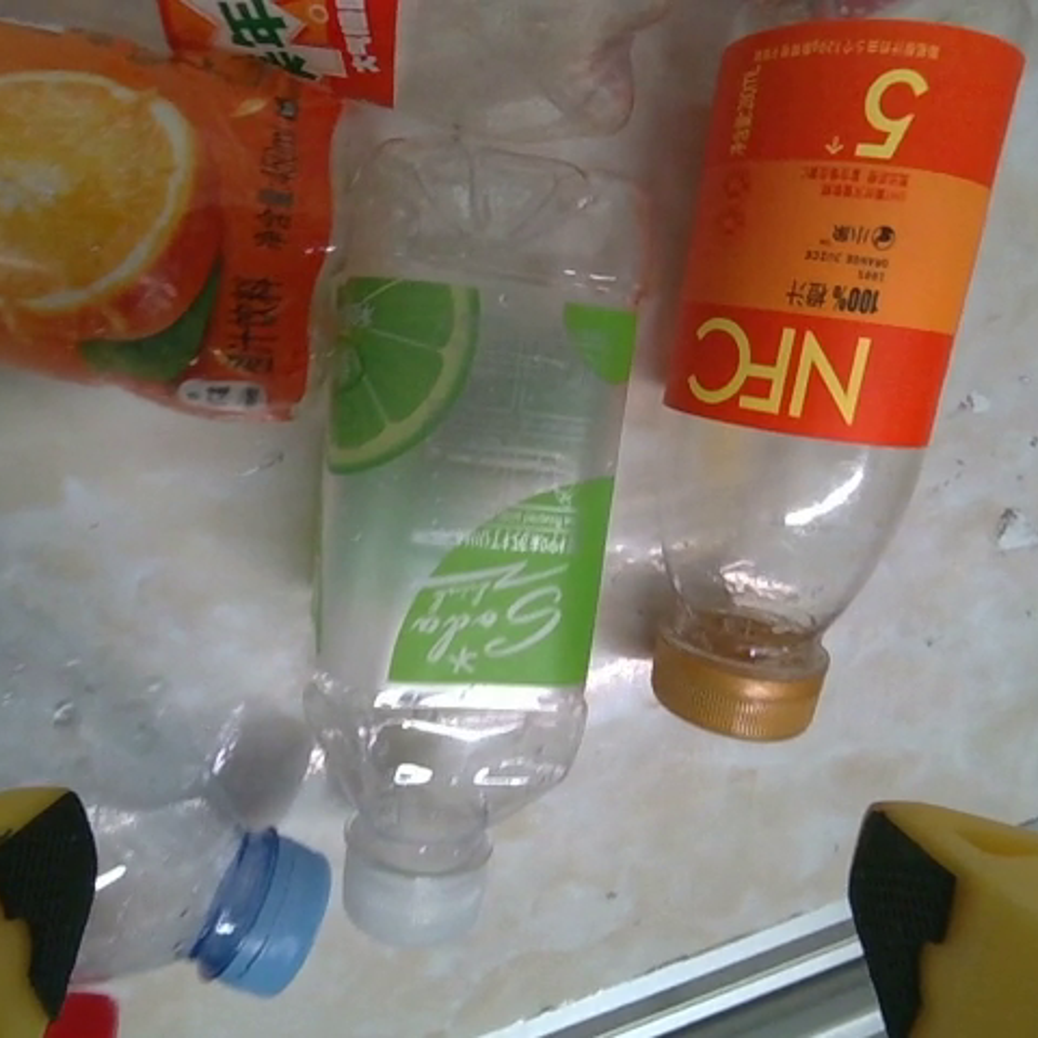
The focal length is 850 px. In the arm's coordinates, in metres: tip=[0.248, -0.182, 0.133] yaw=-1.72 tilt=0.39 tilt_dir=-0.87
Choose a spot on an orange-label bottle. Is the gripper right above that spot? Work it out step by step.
Orange-label bottle: pixel (827, 325)
Going straight down, the gripper lands at: (380, 660)
Offset right in the picture ~ 0.086 m
Offset up in the picture ~ 0.060 m
Picture right, in the arm's axes = (cos(yaw), sin(yaw)) = (cos(-1.72), sin(-1.72)) = (-0.149, -0.989)
Picture up, in the arm's axes = (-sin(yaw), cos(yaw)) = (0.989, -0.149)
Move = offset right * picture right + offset up * picture up = 0.086 * (-0.149, -0.989) + 0.060 * (0.989, -0.149) = (0.047, -0.094) m
New position = tip + move = (0.248, -0.182) + (0.047, -0.094) = (0.295, -0.276) m
Length of the move = sqrt(0.047**2 + (-0.094)**2) = 0.105 m
Lined up (within 0.02 m)? 0.105 >= 0.02, so no
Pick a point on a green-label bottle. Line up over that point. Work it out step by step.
Green-label bottle: pixel (461, 522)
Going straight down, the gripper lands at: (380, 660)
Offset right in the picture ~ 0.014 m
Offset up in the picture ~ 0.025 m
Picture right, in the arm's axes = (cos(yaw), sin(yaw)) = (cos(-1.72), sin(-1.72)) = (-0.149, -0.989)
Picture up, in the arm's axes = (-sin(yaw), cos(yaw)) = (0.989, -0.149)
Move = offset right * picture right + offset up * picture up = 0.014 * (-0.149, -0.989) + 0.025 * (0.989, -0.149) = (0.023, -0.018) m
New position = tip + move = (0.248, -0.182) + (0.023, -0.018) = (0.271, -0.200) m
Length of the move = sqrt(0.023**2 + (-0.018)**2) = 0.029 m
Already lined up (within 0.02 m)? 0.029 >= 0.02, so no
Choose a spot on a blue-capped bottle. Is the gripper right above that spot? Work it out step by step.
Blue-capped bottle: pixel (115, 846)
Going straight down, the gripper lands at: (380, 660)
Offset right in the picture ~ -0.056 m
Offset up in the picture ~ -0.059 m
Picture right, in the arm's axes = (cos(yaw), sin(yaw)) = (cos(-1.72), sin(-1.72)) = (-0.149, -0.989)
Picture up, in the arm's axes = (-sin(yaw), cos(yaw)) = (0.989, -0.149)
Move = offset right * picture right + offset up * picture up = -0.056 * (-0.149, -0.989) + (-0.059) * (0.989, -0.149) = (-0.050, 0.064) m
New position = tip + move = (0.248, -0.182) + (-0.050, 0.064) = (0.198, -0.118) m
Length of the move = sqrt((-0.050)**2 + 0.064**2) = 0.081 m
Lined up (within 0.02 m)? 0.081 >= 0.02, so no
